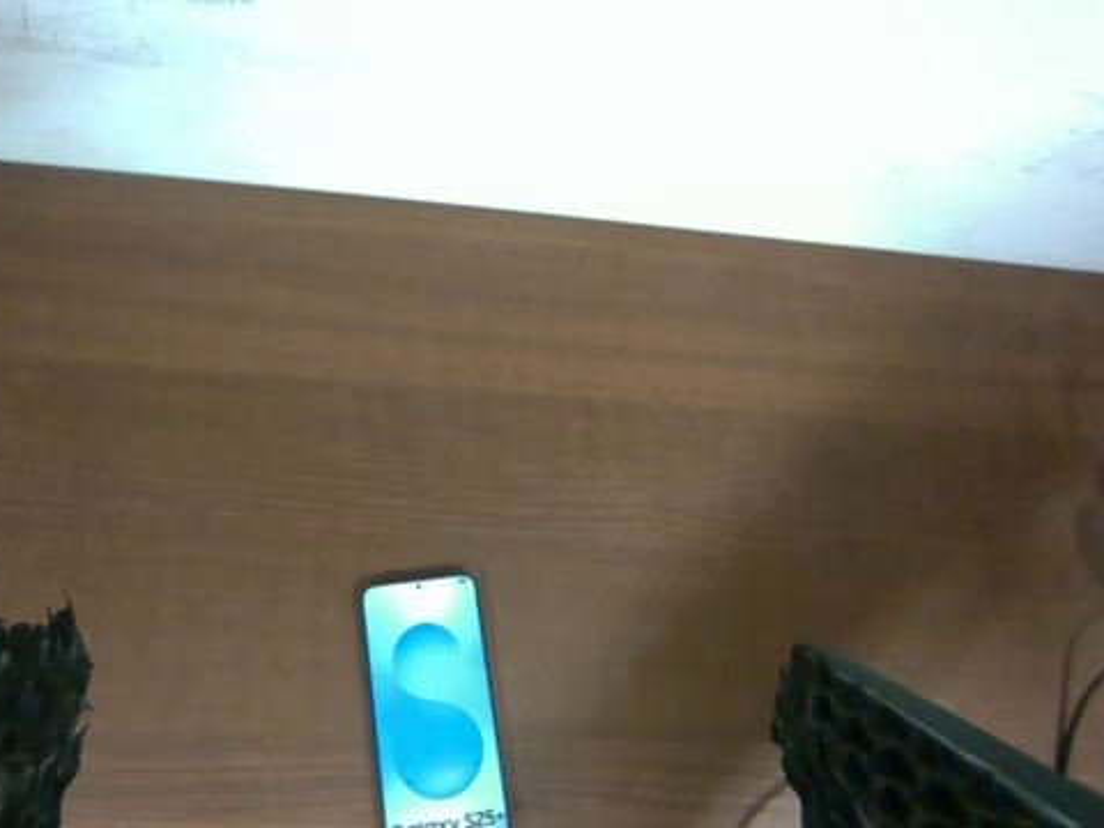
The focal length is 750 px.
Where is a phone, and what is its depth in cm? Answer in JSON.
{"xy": [440, 773], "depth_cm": 44.8}
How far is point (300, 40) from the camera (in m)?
0.420
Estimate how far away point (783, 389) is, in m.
0.563
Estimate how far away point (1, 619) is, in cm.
43.9
